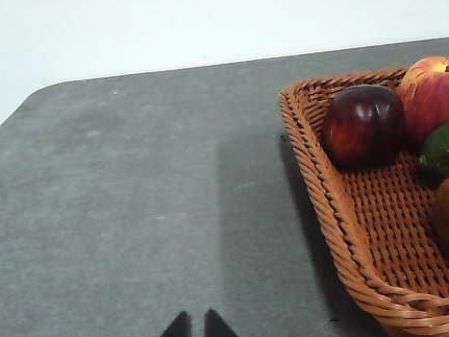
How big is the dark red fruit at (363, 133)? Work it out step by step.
True span: about 6.4 cm
Opposite edges: (359, 85), (366, 168)
Apparent span = sqrt((366 - 359)^2 + (168 - 85)^2) = 83 px
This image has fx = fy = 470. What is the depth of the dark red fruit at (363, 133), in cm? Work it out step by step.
Distance from the camera = focal length * true span / apparent span = 470 * 6.4 / 83 = 36.2 cm
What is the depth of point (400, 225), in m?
0.317
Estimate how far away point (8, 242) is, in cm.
37.5
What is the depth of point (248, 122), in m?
0.517
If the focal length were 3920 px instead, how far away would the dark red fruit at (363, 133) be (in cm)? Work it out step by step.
Distance from the camera = focal length * true span / apparent span = 3920 * 6.4 / 83 = 302.3 cm
